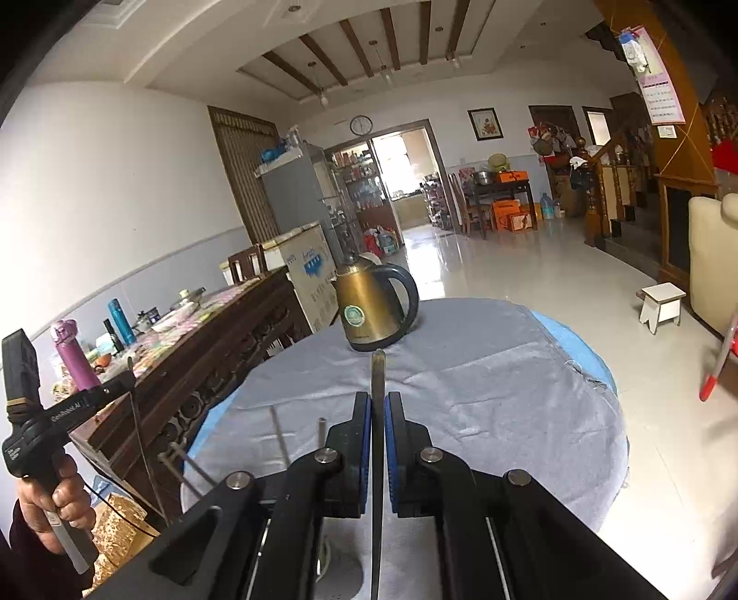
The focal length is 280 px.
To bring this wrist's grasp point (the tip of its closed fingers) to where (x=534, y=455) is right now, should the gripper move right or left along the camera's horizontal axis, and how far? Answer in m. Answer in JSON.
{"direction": "right", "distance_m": 0.217}

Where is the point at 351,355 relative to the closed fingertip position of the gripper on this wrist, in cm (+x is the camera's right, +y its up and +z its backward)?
(-5.8, -3.9, -58.3)

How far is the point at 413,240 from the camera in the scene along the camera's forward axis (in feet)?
15.244

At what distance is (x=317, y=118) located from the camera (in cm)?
384.0

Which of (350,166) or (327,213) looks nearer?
(327,213)

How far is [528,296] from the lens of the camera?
1.924 metres

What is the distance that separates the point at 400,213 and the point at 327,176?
1.882 metres

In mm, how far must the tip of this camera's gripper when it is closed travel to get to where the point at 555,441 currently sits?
337

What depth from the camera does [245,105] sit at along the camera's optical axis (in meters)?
2.418

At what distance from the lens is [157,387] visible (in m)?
0.493

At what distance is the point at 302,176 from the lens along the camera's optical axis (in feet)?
9.016

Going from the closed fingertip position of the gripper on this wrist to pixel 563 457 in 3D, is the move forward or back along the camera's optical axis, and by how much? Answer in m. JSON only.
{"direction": "forward", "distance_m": 0.156}

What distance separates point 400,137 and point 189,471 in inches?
200.50

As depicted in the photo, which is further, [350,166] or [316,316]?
[350,166]

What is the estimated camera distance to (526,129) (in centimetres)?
344.2

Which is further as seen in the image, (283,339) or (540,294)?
(540,294)

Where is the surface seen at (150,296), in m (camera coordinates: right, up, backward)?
(-1.403, 0.183, -1.369)

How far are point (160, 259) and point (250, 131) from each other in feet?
7.637

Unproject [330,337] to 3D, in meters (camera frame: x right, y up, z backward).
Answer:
(-0.132, -0.035, -0.848)

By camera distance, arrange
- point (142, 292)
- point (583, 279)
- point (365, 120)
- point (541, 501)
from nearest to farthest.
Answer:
point (541, 501), point (142, 292), point (583, 279), point (365, 120)

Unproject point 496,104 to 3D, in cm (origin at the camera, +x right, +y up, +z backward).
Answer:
(205.4, 369.0, -332.3)

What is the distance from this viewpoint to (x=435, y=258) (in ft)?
11.315

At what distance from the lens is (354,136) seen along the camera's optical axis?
157.59 inches

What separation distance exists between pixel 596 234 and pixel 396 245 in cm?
302.5

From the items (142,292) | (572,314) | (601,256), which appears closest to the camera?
(142,292)

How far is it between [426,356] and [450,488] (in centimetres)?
54.9

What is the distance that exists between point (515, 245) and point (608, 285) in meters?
1.581
